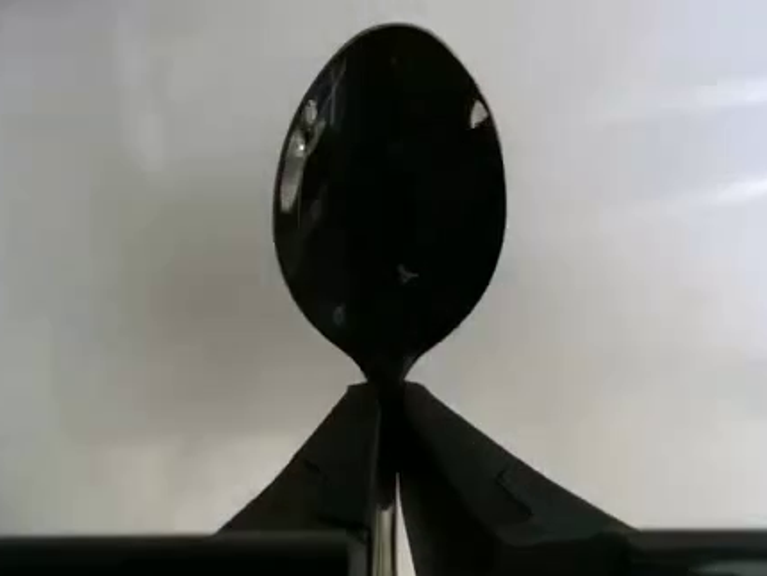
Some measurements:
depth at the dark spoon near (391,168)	94 mm
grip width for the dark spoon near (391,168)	45 mm
